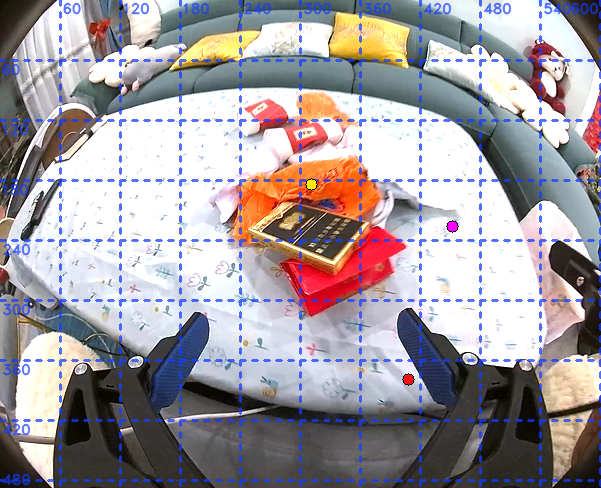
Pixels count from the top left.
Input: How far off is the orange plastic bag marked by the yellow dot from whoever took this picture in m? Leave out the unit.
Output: 0.233
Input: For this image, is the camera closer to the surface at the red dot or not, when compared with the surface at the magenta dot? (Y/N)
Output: Y
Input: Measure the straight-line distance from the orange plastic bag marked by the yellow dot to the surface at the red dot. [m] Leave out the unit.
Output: 0.208
